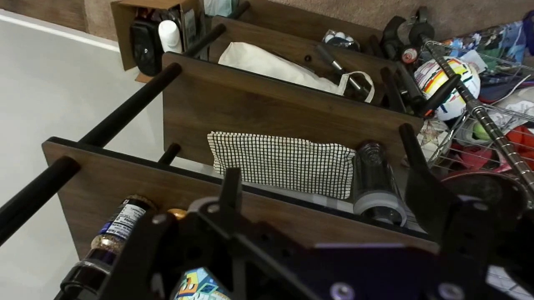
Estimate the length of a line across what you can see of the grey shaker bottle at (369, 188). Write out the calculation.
Real span ~ 9.8 cm
Edges: (351, 194), (394, 180)
Apparent span = sqrt((394 - 351)**2 + (194 - 180)**2) = 45 px
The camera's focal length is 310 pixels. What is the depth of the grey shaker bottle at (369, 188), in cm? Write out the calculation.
Depth = focal length * real span / apparent span = 310 * 9.8 / 45 = 67.5 cm
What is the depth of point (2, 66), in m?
1.290
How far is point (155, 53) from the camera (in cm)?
134.0
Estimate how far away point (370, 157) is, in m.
0.730
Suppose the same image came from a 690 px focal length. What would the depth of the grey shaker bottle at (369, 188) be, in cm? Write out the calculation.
Depth = focal length * real span / apparent span = 690 * 9.8 / 45 = 150.3 cm
